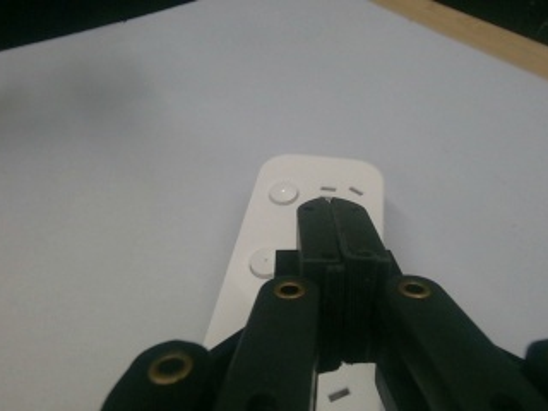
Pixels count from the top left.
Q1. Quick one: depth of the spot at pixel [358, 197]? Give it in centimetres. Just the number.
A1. 20

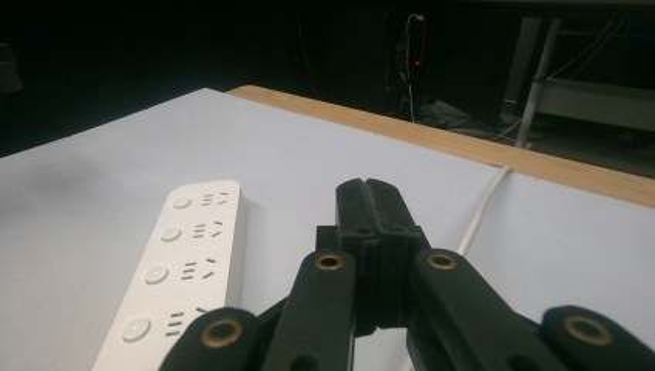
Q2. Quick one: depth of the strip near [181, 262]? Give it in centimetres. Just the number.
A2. 24

